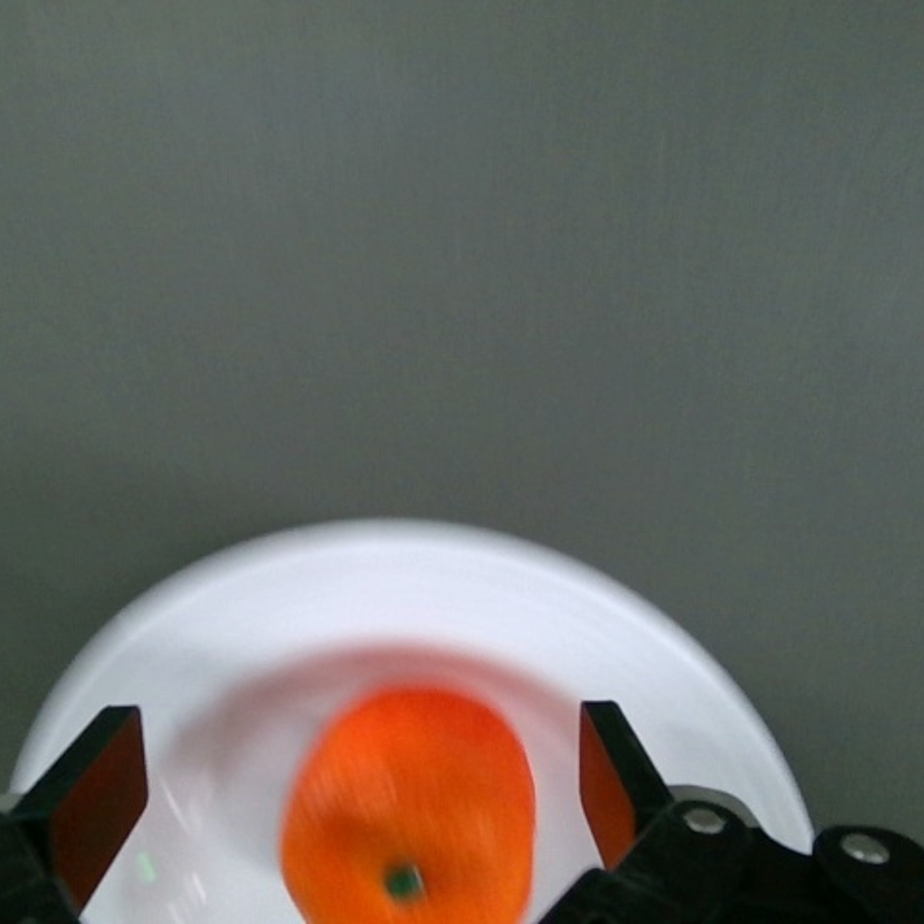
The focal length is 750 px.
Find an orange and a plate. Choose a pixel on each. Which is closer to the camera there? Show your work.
Orange: pixel (409, 809), depth ≈ 17.6 cm
Plate: pixel (409, 578), depth ≈ 19.9 cm
Depths: 17.6 < 19.9
Closer: orange
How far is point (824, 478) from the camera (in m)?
0.21
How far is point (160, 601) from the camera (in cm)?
20.0
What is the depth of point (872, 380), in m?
0.20
